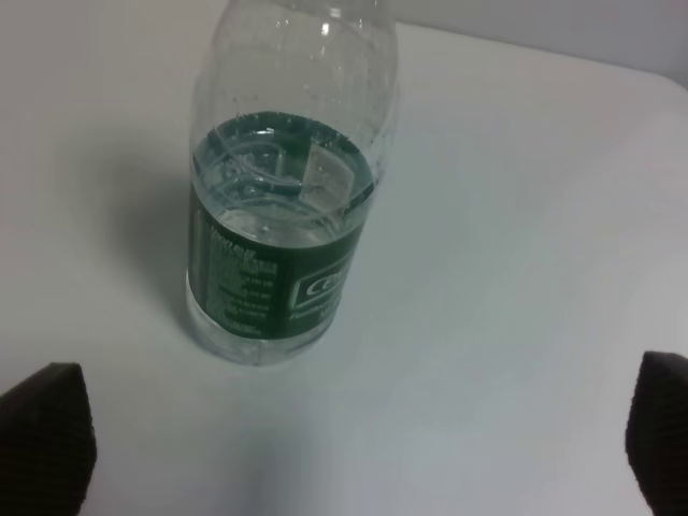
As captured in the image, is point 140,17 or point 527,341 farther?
point 140,17

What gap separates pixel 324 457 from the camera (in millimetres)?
227

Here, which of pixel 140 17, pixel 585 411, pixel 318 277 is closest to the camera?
pixel 318 277

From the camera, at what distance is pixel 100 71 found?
33.9cm

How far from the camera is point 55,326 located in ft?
0.783

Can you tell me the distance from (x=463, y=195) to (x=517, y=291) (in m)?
0.063

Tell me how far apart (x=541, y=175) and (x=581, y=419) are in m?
0.150

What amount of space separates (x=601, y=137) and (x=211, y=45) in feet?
0.782

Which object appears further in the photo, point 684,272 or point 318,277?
point 684,272

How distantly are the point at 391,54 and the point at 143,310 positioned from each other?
24.3cm

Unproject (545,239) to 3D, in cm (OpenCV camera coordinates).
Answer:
(10.2, -1.1, 32.6)

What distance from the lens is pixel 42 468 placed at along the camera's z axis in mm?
96

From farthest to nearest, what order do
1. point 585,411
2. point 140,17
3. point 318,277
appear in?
point 140,17
point 585,411
point 318,277

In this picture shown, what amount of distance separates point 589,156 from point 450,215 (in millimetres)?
114

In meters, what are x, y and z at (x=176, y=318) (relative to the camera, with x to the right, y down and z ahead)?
(-0.064, 0.022, 0.251)

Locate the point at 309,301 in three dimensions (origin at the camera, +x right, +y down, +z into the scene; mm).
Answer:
(-11, 13, 214)

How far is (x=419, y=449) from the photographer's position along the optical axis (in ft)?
0.776

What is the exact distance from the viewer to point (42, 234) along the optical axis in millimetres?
264

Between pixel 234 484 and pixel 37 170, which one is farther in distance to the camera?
pixel 37 170

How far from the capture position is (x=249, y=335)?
22.6 cm

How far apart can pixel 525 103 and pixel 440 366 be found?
0.212m

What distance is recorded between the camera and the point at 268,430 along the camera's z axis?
9.03 inches

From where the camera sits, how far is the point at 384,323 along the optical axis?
0.890 ft
